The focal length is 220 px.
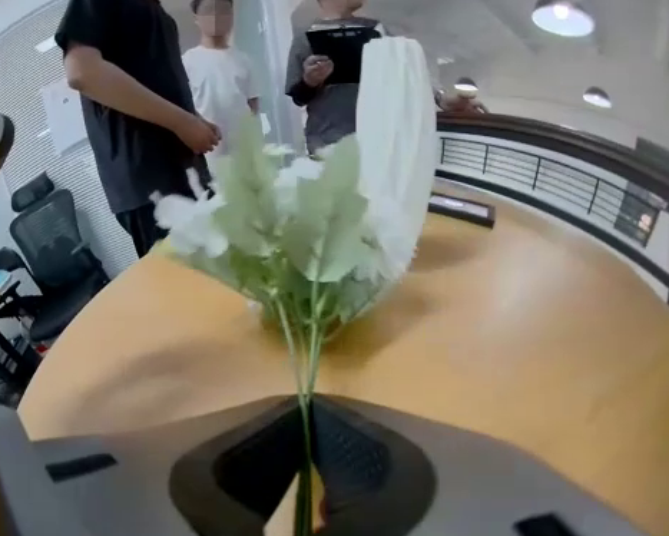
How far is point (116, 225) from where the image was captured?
71.3 centimetres

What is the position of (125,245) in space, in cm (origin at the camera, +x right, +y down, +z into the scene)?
(-100.4, -13.9, 77.2)

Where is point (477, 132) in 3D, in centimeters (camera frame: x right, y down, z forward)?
(38.7, -36.7, 49.1)

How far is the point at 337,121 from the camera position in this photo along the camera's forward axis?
0.65 meters

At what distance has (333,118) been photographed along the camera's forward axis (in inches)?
25.51

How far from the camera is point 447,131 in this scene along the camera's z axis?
55.9 cm

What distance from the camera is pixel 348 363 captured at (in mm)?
113

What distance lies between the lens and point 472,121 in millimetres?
486

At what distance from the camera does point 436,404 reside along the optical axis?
90mm

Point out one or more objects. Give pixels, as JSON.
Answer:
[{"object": "office chair", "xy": [59, 248]}, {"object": "stems", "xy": [301, 399]}, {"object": "flowers", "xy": [281, 234]}, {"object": "vase", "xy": [400, 162]}]

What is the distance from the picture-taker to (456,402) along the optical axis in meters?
0.09
